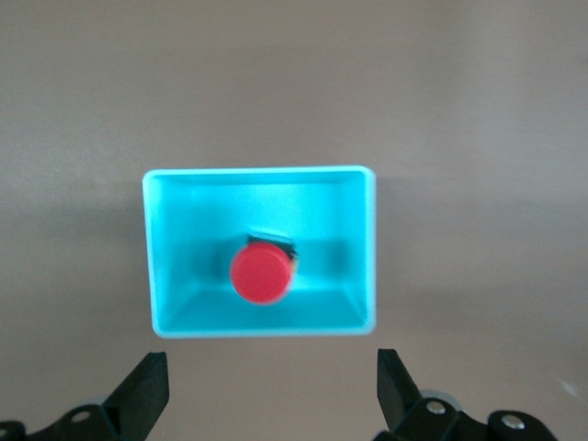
**Question:** What is the direct line distance between the spot at (x=373, y=341) and the spot at (x=460, y=195)? Report lengths in centimeters. Format: JSON
**Answer:** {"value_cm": 14.3}

**Question:** What is the direct line distance between the spot at (x=183, y=377) and the spot at (x=33, y=252)? Report lengths in centimeters. Format: JSON
**Answer:** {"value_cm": 16.5}

**Question:** What is the direct line distance between the spot at (x=490, y=354) and the spot at (x=136, y=412)? Report lengths in centimeters. Format: JSON
**Answer:** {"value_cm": 29.5}

**Question:** What is the depth value of the spot at (x=490, y=354)? Report lengths in centimeters. Format: JSON
**Answer:** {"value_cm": 30.7}

